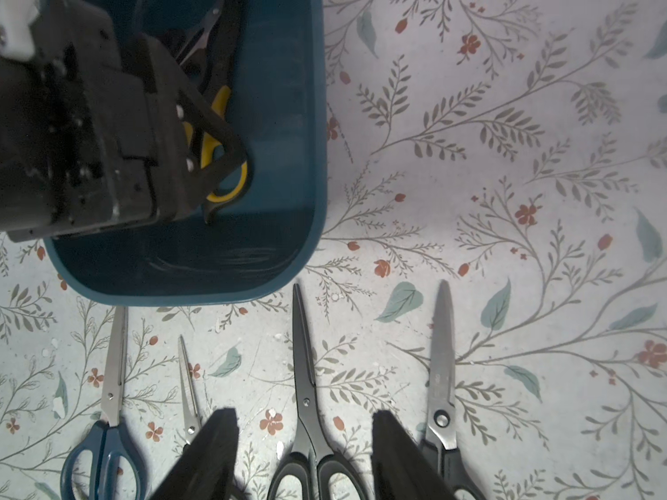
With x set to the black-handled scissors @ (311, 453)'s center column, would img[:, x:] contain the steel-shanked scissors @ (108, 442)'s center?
no

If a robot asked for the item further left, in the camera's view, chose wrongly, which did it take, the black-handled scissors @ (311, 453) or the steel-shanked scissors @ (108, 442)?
the black-handled scissors

